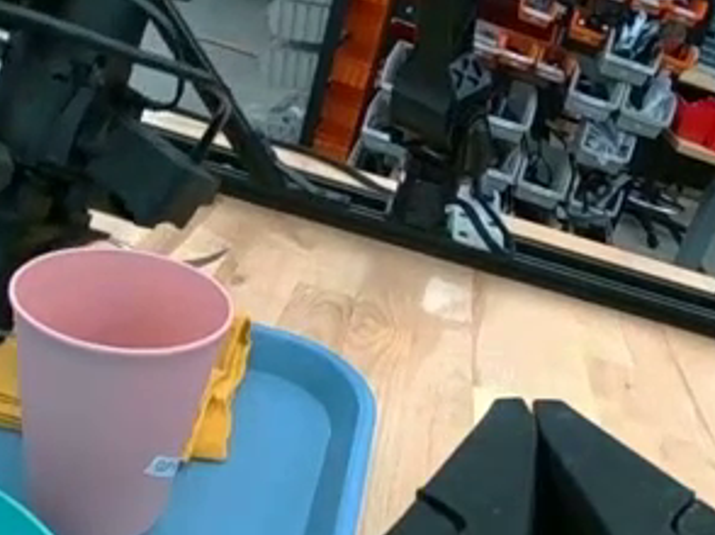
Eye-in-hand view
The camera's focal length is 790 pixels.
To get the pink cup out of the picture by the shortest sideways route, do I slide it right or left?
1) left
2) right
1
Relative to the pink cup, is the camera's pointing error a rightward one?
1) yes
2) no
1
